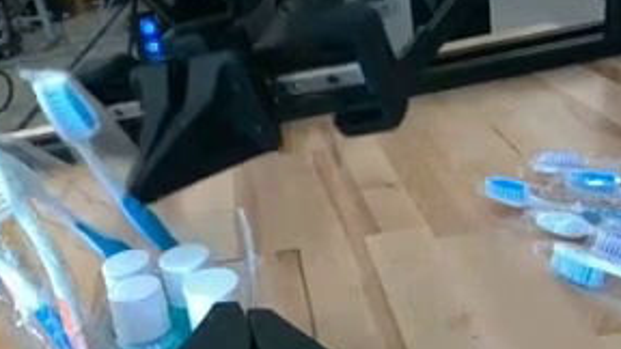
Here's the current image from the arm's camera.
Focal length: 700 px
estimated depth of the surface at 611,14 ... 77.7 cm
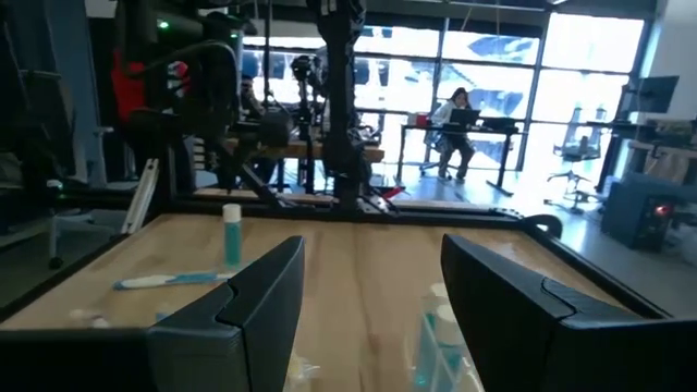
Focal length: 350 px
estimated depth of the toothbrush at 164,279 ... 44.6 cm
